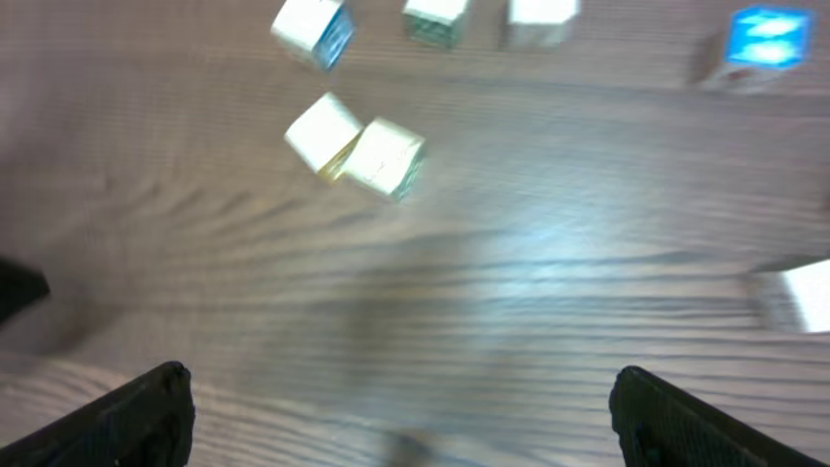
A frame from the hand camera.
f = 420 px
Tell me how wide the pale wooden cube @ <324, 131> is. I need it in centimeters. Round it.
4 centimeters or so.
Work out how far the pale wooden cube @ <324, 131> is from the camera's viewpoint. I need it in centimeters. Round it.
It's roughly 23 centimeters from the lens.
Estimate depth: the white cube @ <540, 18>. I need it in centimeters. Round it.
Roughly 22 centimeters.
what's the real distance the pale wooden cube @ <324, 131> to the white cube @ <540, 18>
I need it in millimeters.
That's roughly 130 millimeters.
